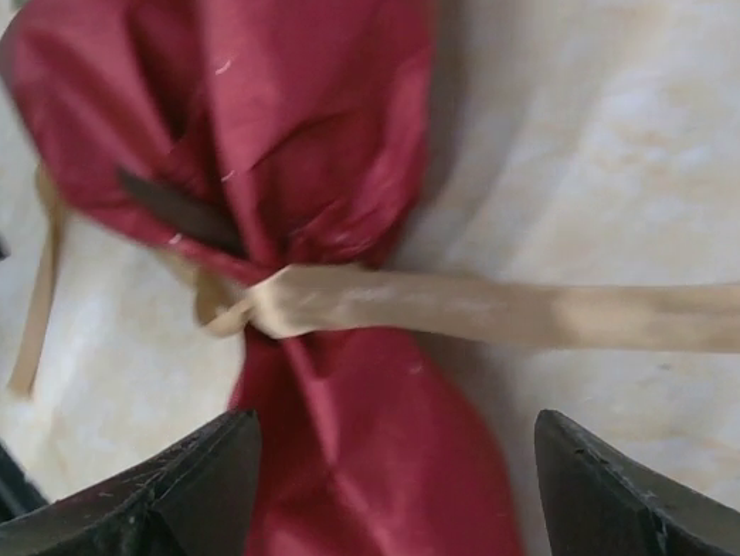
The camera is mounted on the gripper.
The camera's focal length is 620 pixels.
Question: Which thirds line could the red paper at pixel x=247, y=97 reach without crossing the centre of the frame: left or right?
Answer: Left.

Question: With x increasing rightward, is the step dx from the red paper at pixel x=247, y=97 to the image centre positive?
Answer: Yes.

